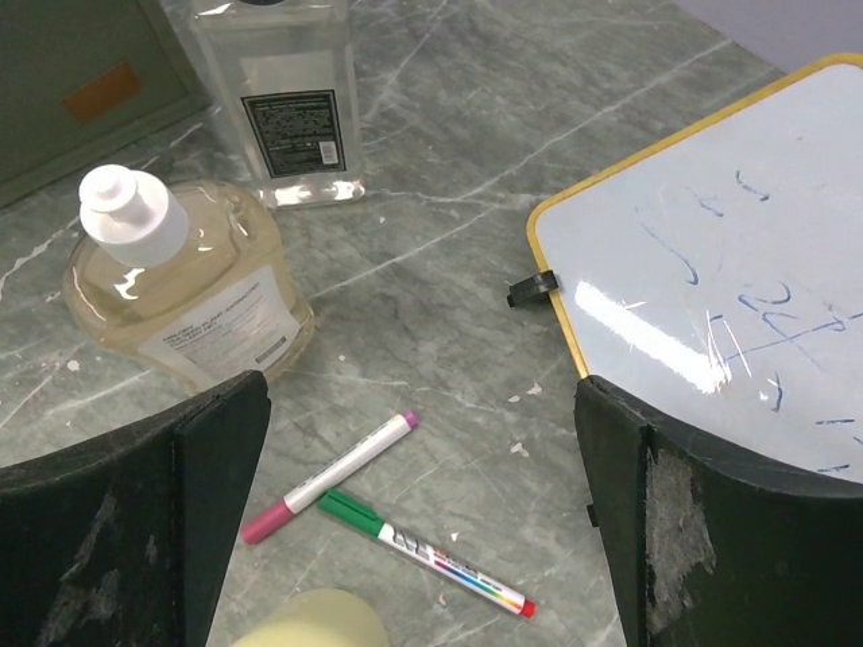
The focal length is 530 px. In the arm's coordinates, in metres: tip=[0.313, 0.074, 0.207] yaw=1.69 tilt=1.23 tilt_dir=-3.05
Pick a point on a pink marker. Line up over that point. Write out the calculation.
Pink marker: at (397, 427)
Spot straight below the gripper: (414, 453)
Gap right in the image ≈ -0.011 m
Gap up in the image ≈ 0.014 m
Image right, in the arm's axes = (cos(yaw), sin(yaw)) = (cos(1.69), sin(1.69)) = (-0.119, 0.993)
Image up, in the arm's axes = (-sin(yaw), cos(yaw)) = (-0.993, -0.119)
Move = gap right × image right + gap up × image up = -0.011 × (-0.119, 0.993) + 0.014 × (-0.993, -0.119) = (-0.013, -0.013) m
Target = tip + move = (0.313, 0.074) + (-0.013, -0.013) = (0.300, 0.061) m
Distance to move = √((-0.013)² + (-0.013)²) = 0.018 m
Lined up to begin with (within 0.02 m)? 0.018 < 0.02, so yes
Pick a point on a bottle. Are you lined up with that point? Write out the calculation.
Bottle: at (178, 283)
Spot straight below the gripper: (414, 453)
Gap right in the image ≈ -0.097 m
Gap up in the image ≈ 0.048 m
Image right, in the arm's axes = (cos(yaw), sin(yaw)) = (cos(1.69), sin(1.69)) = (-0.119, 0.993)
Image up, in the arm's axes = (-sin(yaw), cos(yaw)) = (-0.993, -0.119)
Move = gap right × image right + gap up × image up = -0.097 × (-0.119, 0.993) + 0.048 × (-0.993, -0.119) = (-0.036, -0.102) m
Target = tip + move = (0.313, 0.074) + (-0.036, -0.102) = (0.277, -0.028) m
Distance to move = √((-0.036)² + (-0.102)²) = 0.108 m
Lined up (within 0.02 m)? 0.108 ≥ 0.02, so no
